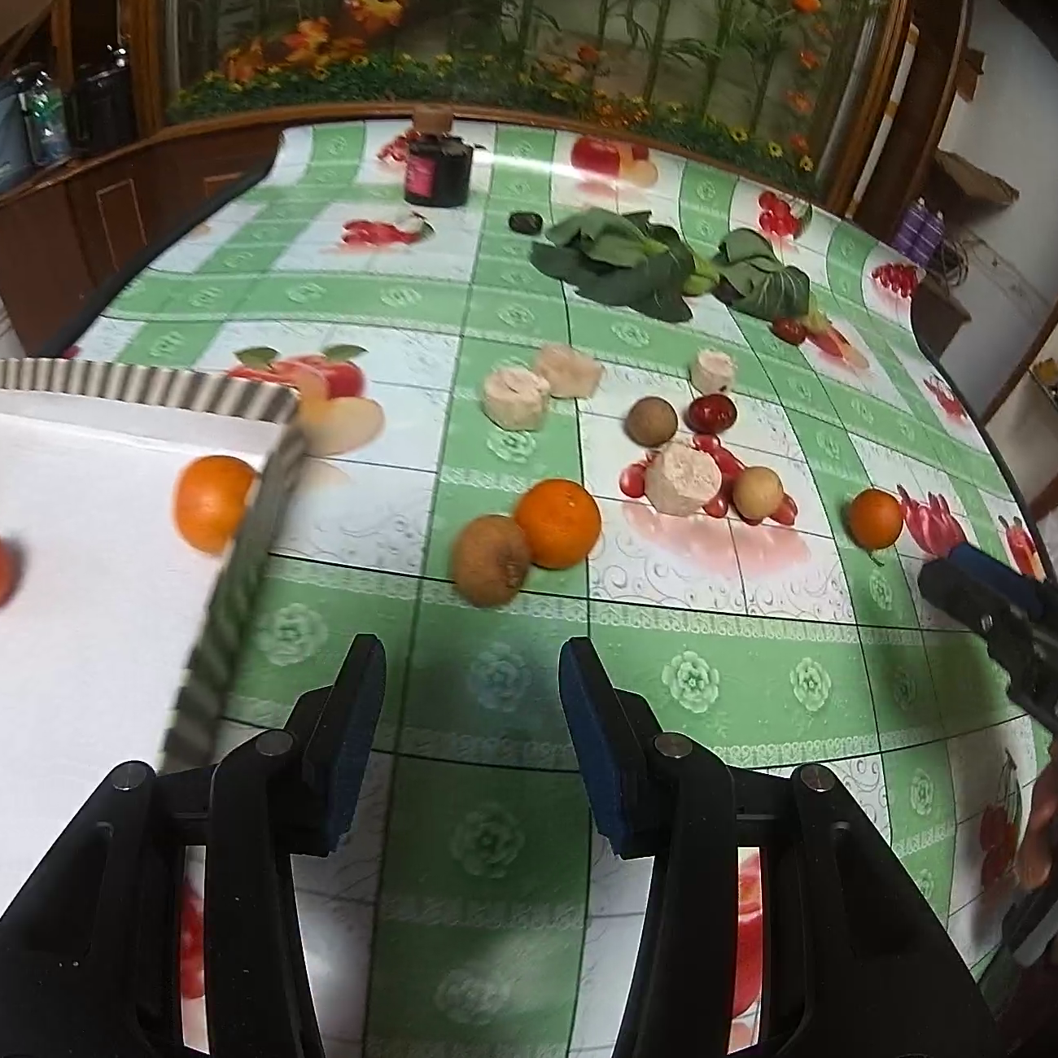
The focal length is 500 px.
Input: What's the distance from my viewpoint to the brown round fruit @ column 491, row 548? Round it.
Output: ~15 centimeters
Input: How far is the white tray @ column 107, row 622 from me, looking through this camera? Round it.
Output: ~14 centimeters
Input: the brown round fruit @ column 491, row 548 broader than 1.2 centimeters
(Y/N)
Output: Y
